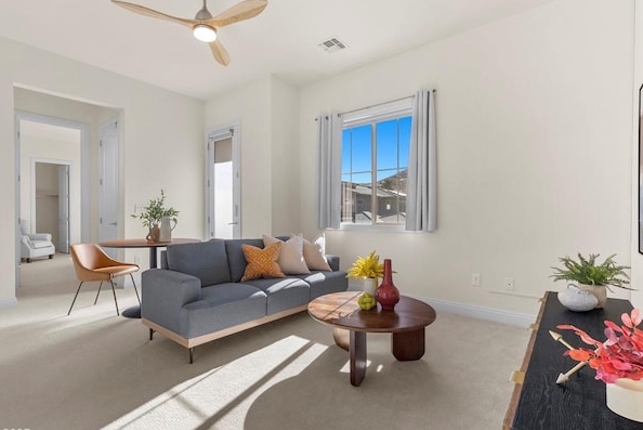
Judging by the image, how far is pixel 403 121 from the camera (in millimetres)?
4053

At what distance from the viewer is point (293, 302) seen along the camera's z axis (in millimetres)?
3096

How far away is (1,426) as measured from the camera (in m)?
1.64

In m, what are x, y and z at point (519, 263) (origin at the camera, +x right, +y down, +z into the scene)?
(1.92, 0.47, 3.18)

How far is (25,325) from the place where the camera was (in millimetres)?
3078

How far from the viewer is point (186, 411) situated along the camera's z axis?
1.79 metres

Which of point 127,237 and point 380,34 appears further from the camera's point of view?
point 127,237

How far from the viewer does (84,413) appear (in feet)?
5.76

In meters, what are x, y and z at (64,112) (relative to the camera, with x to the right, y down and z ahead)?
(-4.18, -1.67, 5.20)

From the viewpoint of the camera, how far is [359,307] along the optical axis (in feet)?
7.92

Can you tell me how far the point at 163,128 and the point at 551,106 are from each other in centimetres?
505

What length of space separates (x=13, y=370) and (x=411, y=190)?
150 inches

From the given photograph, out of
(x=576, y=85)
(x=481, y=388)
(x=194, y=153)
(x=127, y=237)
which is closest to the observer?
(x=481, y=388)

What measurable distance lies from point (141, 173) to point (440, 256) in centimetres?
432

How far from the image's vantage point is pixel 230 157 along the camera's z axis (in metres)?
5.29

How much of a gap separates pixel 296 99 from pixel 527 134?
3.14m

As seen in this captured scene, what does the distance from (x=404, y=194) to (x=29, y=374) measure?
3798mm

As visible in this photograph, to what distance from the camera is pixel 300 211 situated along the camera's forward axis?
500 cm

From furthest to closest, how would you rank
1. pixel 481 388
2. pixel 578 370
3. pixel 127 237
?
pixel 127 237, pixel 481 388, pixel 578 370

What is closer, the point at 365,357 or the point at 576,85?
the point at 365,357

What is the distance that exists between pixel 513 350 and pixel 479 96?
2.44 metres

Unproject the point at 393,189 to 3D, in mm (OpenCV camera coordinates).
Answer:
(916, -330, 4150)

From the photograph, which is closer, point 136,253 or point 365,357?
point 365,357
